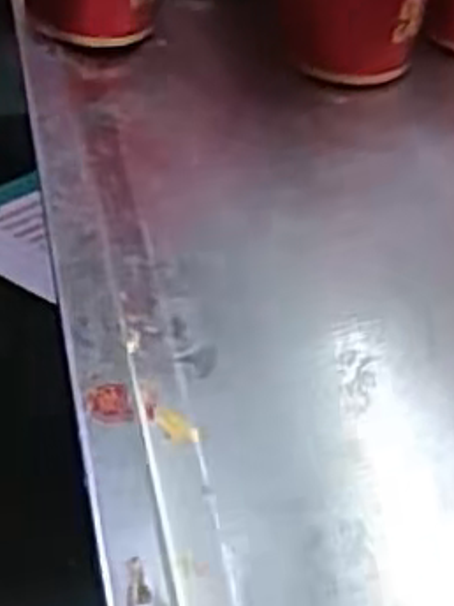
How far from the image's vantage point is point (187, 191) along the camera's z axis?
0.540 metres

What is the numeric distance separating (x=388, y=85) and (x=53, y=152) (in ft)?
0.639

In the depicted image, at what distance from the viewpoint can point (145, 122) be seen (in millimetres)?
575

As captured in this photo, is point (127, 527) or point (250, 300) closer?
point (127, 527)

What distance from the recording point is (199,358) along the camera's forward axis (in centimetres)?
45.4

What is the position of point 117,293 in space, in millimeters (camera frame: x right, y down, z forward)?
(-48, -4, 468)

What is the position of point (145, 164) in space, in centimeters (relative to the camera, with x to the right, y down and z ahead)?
(-4.2, -7.1, 54.9)

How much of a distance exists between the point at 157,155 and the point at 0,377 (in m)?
0.695

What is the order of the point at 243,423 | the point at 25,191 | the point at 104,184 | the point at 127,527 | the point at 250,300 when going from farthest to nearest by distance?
the point at 25,191
the point at 104,184
the point at 250,300
the point at 243,423
the point at 127,527

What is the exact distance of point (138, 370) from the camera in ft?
1.453

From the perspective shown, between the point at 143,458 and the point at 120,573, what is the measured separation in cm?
4.9

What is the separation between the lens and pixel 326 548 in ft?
1.265

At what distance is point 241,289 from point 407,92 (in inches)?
7.68

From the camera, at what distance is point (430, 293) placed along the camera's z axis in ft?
1.571

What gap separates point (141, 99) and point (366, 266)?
7.00 inches

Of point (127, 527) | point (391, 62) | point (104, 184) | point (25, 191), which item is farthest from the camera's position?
point (25, 191)

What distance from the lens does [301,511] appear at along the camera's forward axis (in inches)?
15.63

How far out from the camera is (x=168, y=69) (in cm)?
61.7

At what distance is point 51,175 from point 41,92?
0.290 ft

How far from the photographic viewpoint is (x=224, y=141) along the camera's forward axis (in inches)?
22.58

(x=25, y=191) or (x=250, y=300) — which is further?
(x=25, y=191)

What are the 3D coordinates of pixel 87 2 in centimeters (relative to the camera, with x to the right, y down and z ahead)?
(-8.7, -18.7, 66.6)

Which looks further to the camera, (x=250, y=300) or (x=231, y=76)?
(x=231, y=76)
